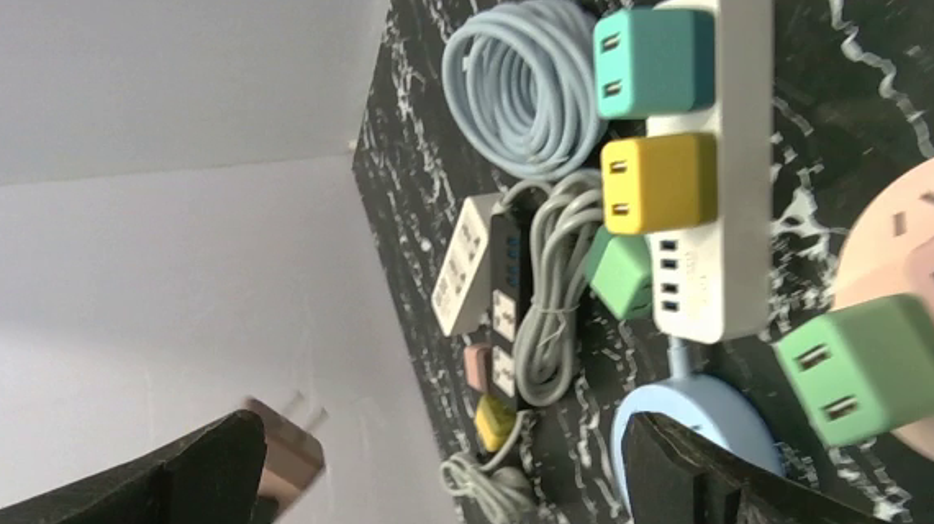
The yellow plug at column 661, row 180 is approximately 0.049 m in width.
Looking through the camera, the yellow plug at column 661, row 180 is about 0.269 m away.
